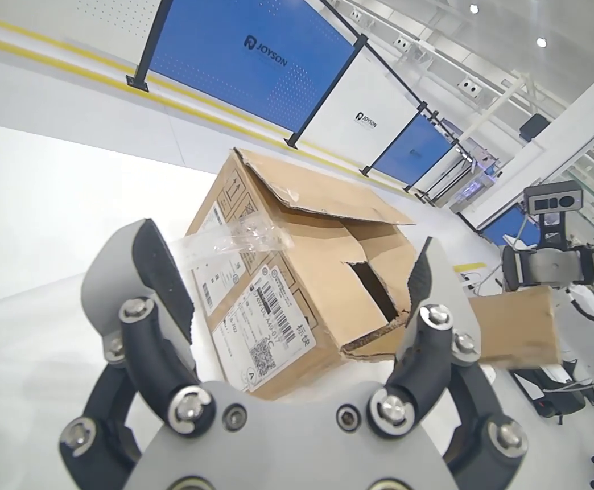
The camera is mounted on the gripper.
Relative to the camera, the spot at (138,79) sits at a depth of 1.70 meters.
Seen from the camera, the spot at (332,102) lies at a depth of 2.49 meters.
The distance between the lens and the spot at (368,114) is 2.78 meters.
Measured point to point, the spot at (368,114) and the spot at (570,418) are 3.56 meters apart.
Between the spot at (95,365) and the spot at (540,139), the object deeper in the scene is the spot at (540,139).
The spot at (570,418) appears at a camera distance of 2.42 meters.
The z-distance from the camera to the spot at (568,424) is 2.32 meters.
